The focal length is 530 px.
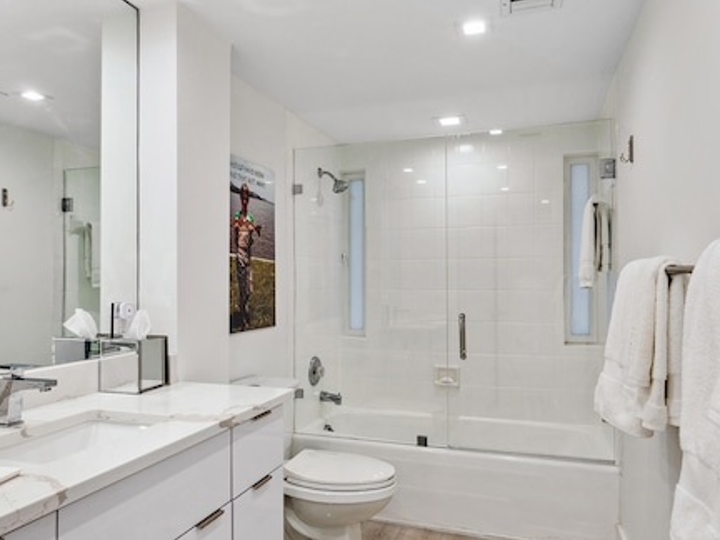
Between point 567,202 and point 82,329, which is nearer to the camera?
point 82,329

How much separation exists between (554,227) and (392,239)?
101cm

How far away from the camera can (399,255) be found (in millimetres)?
3504

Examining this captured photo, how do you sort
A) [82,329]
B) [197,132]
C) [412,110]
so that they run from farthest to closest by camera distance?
[412,110] → [197,132] → [82,329]

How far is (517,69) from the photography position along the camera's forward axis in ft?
8.71

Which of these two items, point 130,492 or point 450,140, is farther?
point 450,140

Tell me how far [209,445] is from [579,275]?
2274 millimetres

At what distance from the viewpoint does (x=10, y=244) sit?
1595 millimetres

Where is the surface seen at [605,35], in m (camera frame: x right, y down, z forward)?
(1.05, -1.00, 2.32)

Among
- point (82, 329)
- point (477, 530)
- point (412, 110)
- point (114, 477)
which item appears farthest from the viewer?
point (412, 110)

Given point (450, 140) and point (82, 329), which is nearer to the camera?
point (82, 329)

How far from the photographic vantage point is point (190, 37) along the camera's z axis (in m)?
2.10

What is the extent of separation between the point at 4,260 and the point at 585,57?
2.51m

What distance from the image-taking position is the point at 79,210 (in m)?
1.87

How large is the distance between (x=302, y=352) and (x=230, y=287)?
88 cm

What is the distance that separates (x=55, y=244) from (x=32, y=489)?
1.07 metres

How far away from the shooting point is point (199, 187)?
2.13 metres

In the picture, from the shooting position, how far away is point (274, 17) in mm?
2142

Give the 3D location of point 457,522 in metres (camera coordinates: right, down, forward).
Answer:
(0.52, 1.35, 2.79)

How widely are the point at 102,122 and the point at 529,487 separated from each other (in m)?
2.57

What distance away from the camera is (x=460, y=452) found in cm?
284

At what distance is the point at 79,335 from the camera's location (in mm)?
1794

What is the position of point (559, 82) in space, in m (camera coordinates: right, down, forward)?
(1.04, -0.97, 2.82)
